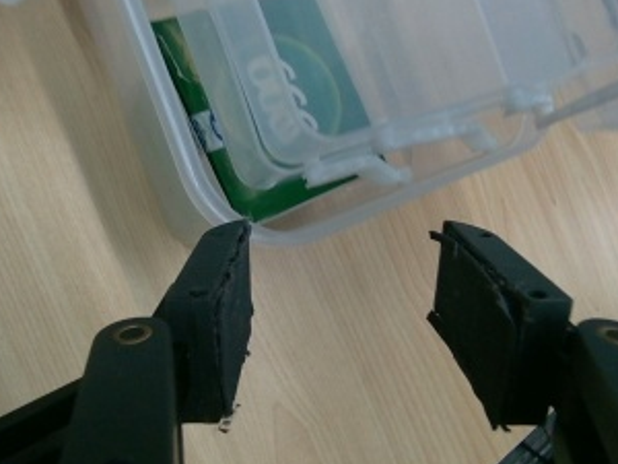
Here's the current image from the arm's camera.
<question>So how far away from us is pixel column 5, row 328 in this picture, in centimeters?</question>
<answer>19.6 cm</answer>
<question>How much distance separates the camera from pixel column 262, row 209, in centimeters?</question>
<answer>16.9 cm</answer>
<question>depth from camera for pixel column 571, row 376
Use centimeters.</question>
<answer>6.9 cm</answer>
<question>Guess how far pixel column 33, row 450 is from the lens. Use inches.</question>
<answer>2.4 in</answer>
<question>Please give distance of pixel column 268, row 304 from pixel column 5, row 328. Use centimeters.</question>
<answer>12.5 cm</answer>
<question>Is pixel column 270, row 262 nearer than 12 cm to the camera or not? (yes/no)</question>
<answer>no</answer>
